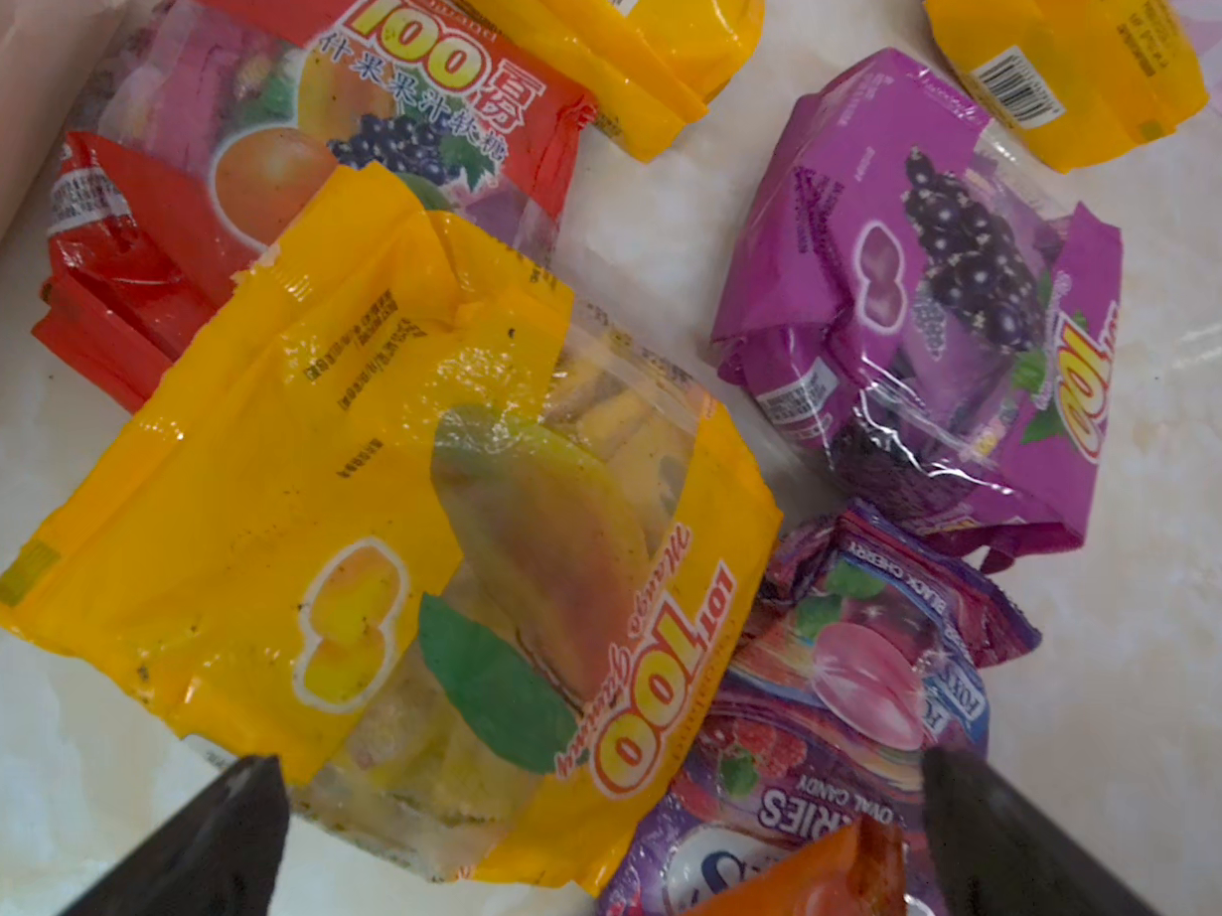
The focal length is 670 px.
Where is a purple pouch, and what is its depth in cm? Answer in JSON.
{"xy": [916, 320], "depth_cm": 23.6}
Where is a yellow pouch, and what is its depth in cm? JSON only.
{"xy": [412, 543], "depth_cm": 15.8}
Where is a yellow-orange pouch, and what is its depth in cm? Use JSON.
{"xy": [1061, 39], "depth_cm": 31.2}
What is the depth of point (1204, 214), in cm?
40.5
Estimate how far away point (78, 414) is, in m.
0.213
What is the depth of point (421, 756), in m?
0.152
